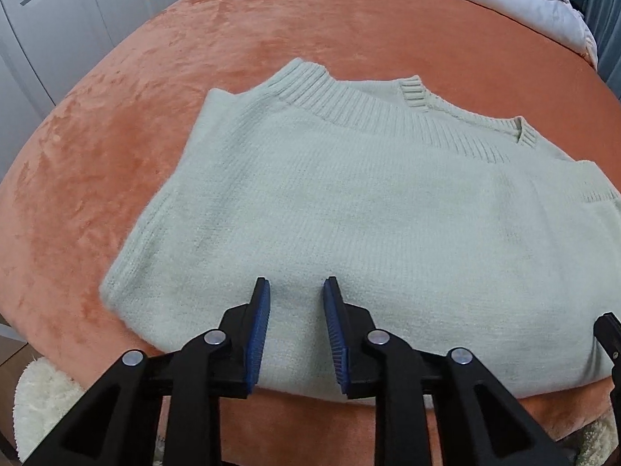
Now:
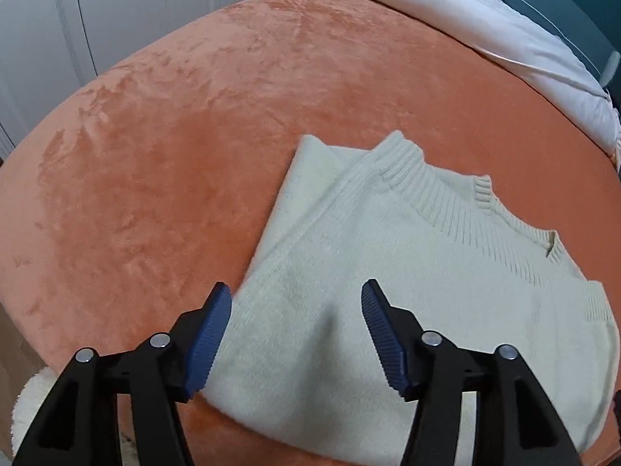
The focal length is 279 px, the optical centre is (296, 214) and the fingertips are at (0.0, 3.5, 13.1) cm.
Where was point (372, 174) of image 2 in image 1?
[264, 96]
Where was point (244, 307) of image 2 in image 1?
[144, 230]
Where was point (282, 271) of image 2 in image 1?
[174, 193]
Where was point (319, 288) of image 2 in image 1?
[207, 199]
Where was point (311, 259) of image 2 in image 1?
[197, 177]
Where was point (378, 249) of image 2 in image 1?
[277, 158]
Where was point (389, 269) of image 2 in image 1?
[293, 174]
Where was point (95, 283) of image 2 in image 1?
[58, 262]
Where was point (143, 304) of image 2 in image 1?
[92, 266]
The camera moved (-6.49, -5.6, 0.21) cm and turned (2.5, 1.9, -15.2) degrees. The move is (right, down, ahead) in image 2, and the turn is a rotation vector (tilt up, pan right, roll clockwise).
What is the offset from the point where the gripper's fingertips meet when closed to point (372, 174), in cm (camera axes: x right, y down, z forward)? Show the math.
In image 1: (264, 96)
Lens distortion: small
Without the rotation = (264, 96) rotated by (-2.5, -1.9, 15.2) degrees = (285, 104)
Disparity in x = 285 - 372 = -87 px
Pixels from centre = 285 - 296 = -11 px
Depth = (focal length × move right - pixels from centre × move ahead) / disparity = (279 × (-6.49) - (-11) × 0.21) / (-87) = (-1810.71 - (-2.31)) / (-87) = -1808.4 / (-87) = 20.8 cm
Right of the camera ≈ 5.9 cm
Down from the camera ≈ -3.1 cm
Offset = (right, down, depth) - fingertips = (5.9, -3.1, 20.8) - (0.0, 3.5, 13.1) = (5.9, -6.6, 7.7) cm
Between the fingers? no
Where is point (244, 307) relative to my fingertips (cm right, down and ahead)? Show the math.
In image 1: (144, 230)
Lens distortion: too large to triangulate
Depth ≈ 13.8 cm
Right of the camera ≈ -2.7 cm
Down from the camera ≈ 4.9 cm
Offset = (right, down, depth) - fingertips = (-2.7, 4.9, 13.8) - (0.0, 3.5, 13.1) = (-2.7, 1.4, 0.7) cm
Between the fingers? maybe
